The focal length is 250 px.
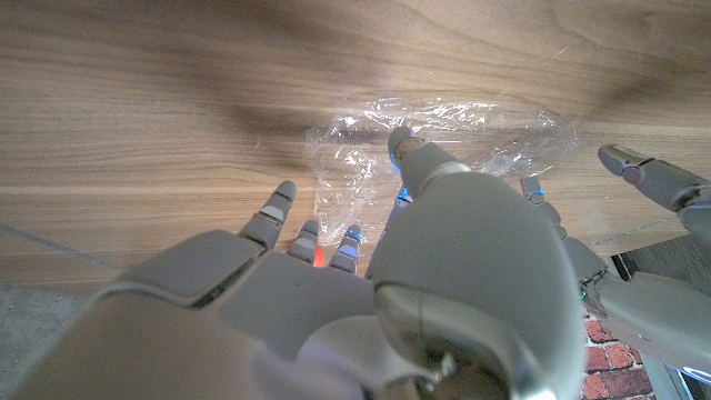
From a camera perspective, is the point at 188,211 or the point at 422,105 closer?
the point at 422,105

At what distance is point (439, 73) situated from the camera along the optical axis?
160mm

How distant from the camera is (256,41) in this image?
0.438ft

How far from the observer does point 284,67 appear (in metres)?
0.15

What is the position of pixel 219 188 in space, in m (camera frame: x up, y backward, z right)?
(0.019, -0.253, -0.144)

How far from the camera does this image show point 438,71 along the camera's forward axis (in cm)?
15.8

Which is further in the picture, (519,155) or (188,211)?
(188,211)

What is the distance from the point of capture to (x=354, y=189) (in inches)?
10.40

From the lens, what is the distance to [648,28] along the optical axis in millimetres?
146

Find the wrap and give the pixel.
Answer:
(446, 127)

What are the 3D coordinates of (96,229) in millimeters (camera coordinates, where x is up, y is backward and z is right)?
(-24, -308, -330)

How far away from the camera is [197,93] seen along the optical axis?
0.518 ft

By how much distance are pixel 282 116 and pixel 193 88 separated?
0.178 ft

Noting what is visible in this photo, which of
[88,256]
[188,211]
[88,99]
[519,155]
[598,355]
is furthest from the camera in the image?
[598,355]

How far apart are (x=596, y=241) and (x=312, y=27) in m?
0.75

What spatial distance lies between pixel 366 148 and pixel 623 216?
1.690ft

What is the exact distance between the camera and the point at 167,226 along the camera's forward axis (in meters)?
0.32

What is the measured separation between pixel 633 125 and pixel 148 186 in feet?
1.49
